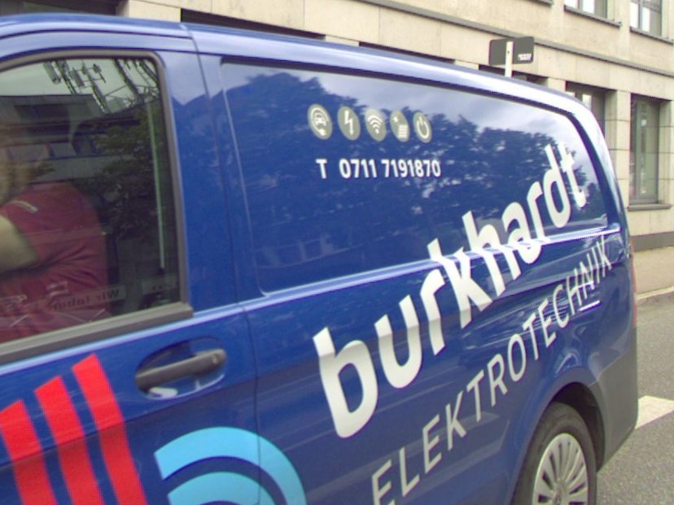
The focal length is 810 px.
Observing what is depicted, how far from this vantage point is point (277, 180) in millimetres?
1996

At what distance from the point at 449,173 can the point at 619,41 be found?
13451 millimetres

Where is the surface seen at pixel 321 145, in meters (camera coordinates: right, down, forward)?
(-0.04, -0.25, 1.98)

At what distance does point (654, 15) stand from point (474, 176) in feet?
53.2

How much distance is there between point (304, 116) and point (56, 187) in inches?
25.8

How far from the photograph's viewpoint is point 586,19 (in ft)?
45.4

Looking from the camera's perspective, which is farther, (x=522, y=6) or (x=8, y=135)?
(x=522, y=6)

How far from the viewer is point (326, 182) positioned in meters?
2.00

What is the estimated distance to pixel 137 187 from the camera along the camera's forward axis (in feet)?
6.89

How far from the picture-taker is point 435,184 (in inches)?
101

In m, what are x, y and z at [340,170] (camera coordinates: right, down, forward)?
(0.00, -0.20, 2.06)

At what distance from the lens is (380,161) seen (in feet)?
7.41

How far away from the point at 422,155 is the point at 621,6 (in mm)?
13875

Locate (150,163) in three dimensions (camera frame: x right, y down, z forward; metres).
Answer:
(-0.50, -0.23, 2.11)

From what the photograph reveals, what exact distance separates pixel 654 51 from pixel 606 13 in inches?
87.7

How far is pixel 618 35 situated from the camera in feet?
48.5

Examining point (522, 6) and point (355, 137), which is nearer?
point (355, 137)

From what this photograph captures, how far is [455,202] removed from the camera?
8.68 feet

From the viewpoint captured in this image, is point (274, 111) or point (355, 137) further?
point (355, 137)

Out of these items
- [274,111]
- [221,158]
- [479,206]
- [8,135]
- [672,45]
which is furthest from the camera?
[672,45]

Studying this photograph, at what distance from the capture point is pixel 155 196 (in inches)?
81.2

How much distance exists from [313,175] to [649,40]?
15505mm

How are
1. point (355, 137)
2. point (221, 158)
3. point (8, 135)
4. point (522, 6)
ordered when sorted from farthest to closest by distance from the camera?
point (522, 6)
point (355, 137)
point (221, 158)
point (8, 135)
